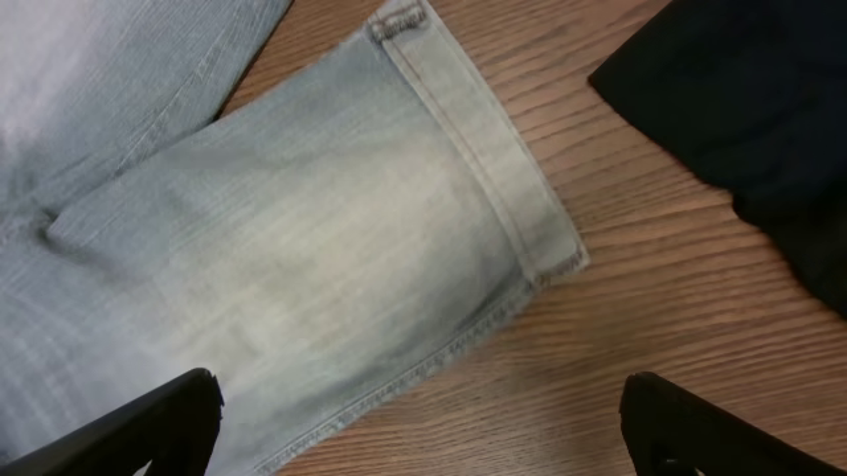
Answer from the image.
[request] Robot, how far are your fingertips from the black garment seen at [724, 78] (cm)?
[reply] ~24.2 cm
